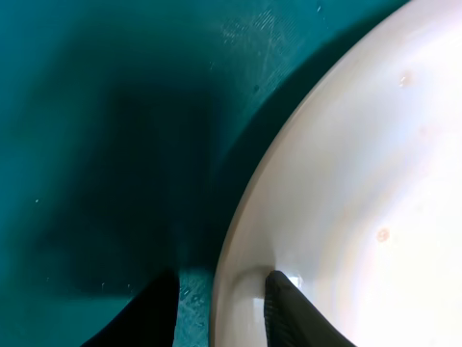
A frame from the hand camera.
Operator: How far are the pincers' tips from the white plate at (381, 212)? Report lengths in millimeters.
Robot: 55 millimetres
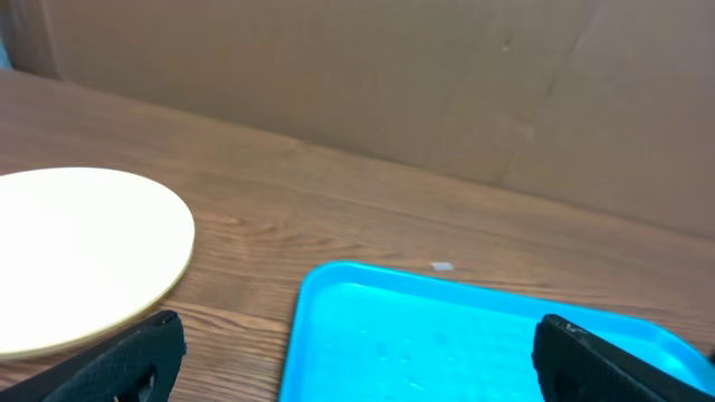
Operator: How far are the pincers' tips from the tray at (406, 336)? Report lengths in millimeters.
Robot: 233 millimetres
